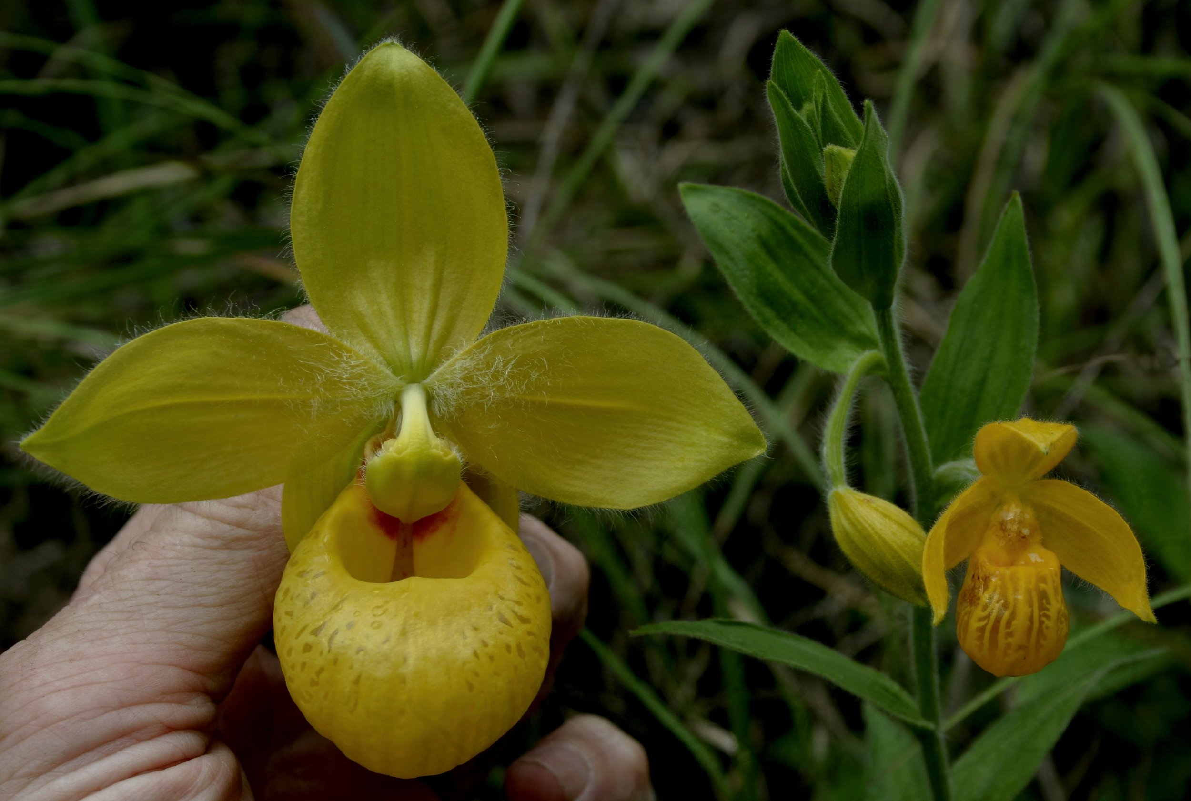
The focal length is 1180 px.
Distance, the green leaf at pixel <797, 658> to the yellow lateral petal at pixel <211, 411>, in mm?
95mm
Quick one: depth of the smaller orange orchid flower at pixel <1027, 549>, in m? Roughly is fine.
0.16m
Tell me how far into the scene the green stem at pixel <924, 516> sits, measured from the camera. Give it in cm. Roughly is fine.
19cm
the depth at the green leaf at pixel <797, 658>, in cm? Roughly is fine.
18cm
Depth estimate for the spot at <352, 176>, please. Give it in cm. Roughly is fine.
17cm
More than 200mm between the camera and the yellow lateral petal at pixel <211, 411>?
no
